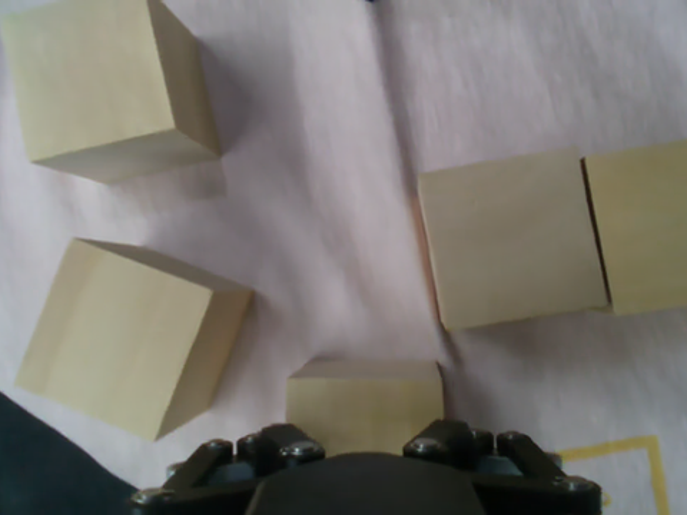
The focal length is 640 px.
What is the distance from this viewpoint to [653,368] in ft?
0.917

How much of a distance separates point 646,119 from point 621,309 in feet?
0.341

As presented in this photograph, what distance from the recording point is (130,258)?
0.252 meters

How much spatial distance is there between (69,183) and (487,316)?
20.6 cm

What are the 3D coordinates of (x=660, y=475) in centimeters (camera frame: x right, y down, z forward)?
(13.8, 9.5, 27.8)

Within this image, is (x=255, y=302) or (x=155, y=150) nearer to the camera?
(x=155, y=150)

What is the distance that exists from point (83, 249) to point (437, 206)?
5.29 inches

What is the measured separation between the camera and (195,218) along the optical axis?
306mm

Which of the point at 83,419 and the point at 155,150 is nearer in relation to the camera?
the point at 155,150

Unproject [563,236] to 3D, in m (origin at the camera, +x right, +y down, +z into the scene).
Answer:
(0.080, -0.008, 0.231)

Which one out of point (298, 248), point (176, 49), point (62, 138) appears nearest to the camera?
point (62, 138)

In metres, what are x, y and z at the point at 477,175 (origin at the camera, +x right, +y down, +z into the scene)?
(0.049, -0.030, 0.236)

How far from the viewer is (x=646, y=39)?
0.936 feet

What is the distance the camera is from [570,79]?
0.289 metres

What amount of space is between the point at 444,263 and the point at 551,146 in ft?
0.306

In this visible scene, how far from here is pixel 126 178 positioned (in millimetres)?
308

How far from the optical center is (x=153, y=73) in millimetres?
251

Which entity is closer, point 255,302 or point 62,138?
point 62,138

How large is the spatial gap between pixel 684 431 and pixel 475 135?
0.523 ft

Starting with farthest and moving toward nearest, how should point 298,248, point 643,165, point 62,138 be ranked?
point 298,248
point 62,138
point 643,165

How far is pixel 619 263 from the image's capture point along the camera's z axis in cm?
22.9

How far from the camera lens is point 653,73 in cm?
28.5
